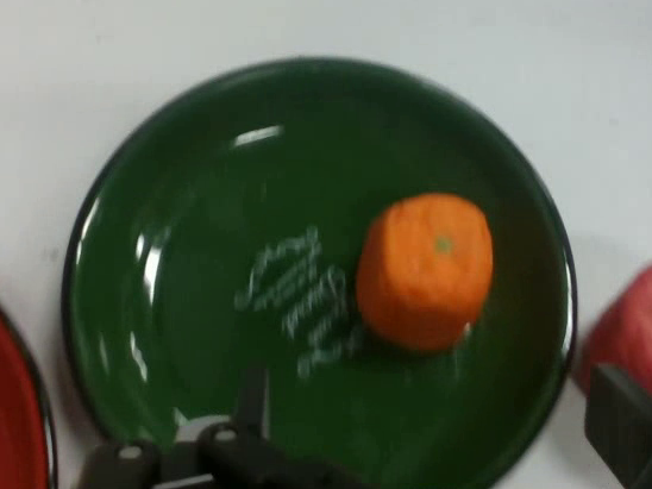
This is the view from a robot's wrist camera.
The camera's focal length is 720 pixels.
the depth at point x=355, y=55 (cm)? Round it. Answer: roughly 40 centimeters
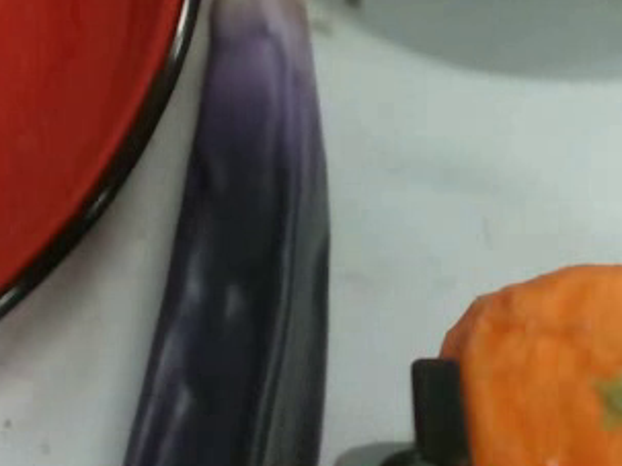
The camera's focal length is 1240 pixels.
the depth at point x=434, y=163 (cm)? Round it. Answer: roughly 30 centimeters
